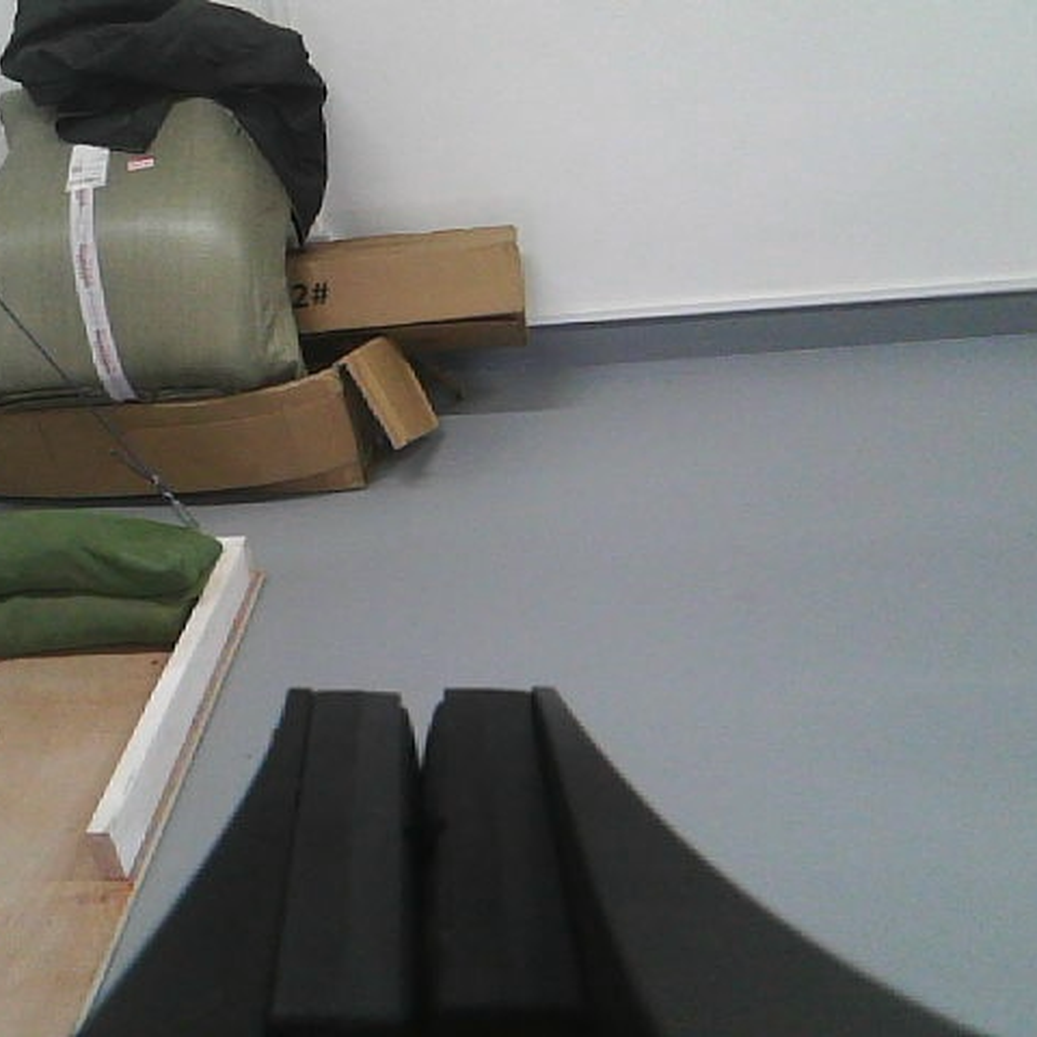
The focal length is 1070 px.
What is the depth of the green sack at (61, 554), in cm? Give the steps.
Physical size ≈ 12.7 cm
Edge pixels: (61, 510), (61, 590)
Size in the image = 590 - 510 = 80 px
Distance = focal length × physical size / size in the image = 1070 × 12.7 / 80 = 169.9 cm
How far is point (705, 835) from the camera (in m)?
1.23
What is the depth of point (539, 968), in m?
0.09
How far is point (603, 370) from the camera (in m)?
2.42
